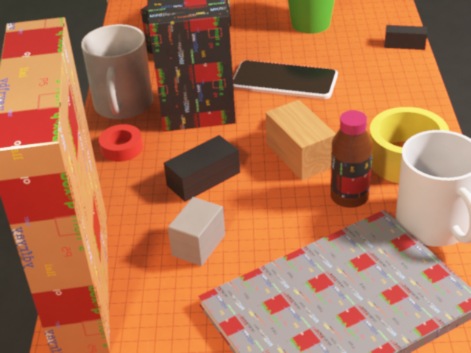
Question: Give your best guess for how wide the bottle is. Answer in a sentence.
Answer: Side to side, the width of the bottle is about 0.046 m.

Question: Give your best guess for how wide the mug at (118,74) is. Answer in a sentence.
Answer: Side to side, the width of the mug at (118,74) is about 0.083 m.

Question: How far does the mug at (118,74) extend at its longest? Answer in a sentence.
Answer: The longest visible dimension of the mug at (118,74) is 0.131 m.

